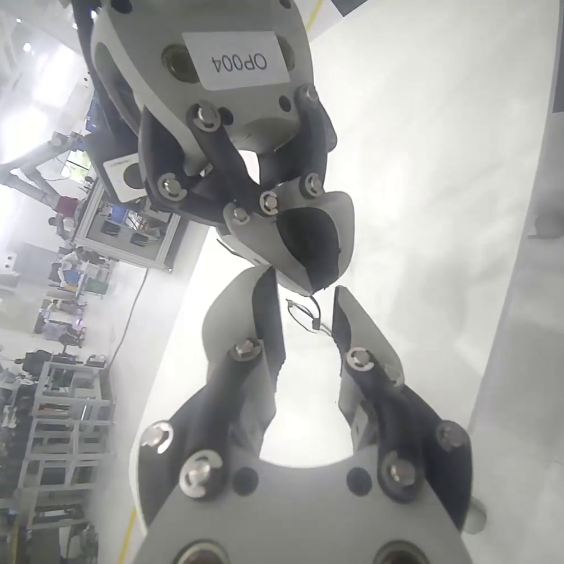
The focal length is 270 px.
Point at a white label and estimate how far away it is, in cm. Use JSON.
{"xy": [247, 58], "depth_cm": 9.0}
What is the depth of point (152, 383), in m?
2.545
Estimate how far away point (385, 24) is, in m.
0.361
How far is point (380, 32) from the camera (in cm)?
36.3
